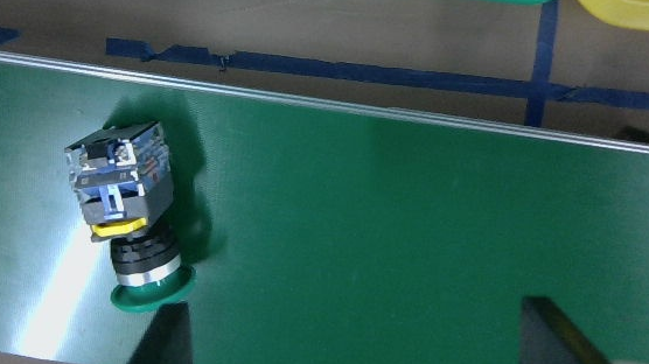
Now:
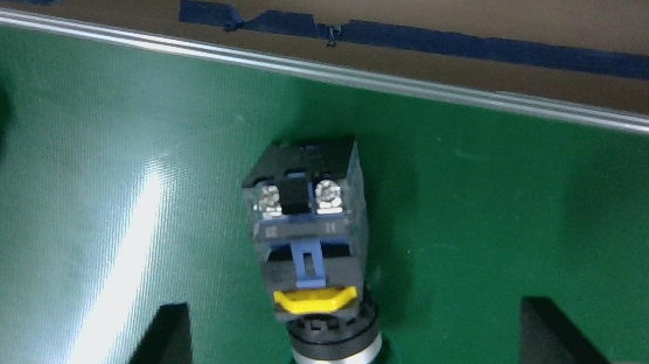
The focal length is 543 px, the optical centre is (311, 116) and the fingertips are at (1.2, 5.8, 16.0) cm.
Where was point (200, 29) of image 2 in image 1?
[122, 60]
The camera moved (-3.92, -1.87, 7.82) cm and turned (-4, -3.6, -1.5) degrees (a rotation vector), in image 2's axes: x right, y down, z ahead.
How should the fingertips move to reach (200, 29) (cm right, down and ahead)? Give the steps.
Same point in image 1: (122, 60)
Lens distortion: small
With the camera's turn undone = (122, 60) rotated by (4, 3.6, 1.5) degrees = (160, 18)
Parallax in x = 160 - 200 = -40 px
Pixels from centre = 160 - 311 = -151 px
Depth = (focal length * move right - pixels from centre * move ahead) / parallax = (543 * (-3.92) - (-151) * 7.82) / (-40) = (-2128.56 - (-1180.82)) / (-40) = -947.74 / (-40) = 23.7 cm
Right of the camera = (x - centre x) * depth / focal length = (200 - 311) * 23.7 / 543 = -4.8 cm
Down from the camera = (y - centre y) * depth / focal length = (29 - 116) * 23.7 / 543 = -3.8 cm
From the fingertips = (right, down, depth) - fingertips = (-4.8, -3.8, 23.7) - (1.2, 5.8, 16.0) = (-6.0, -9.6, 7.7) cm
If I closed now, would that point be between the fingertips? no
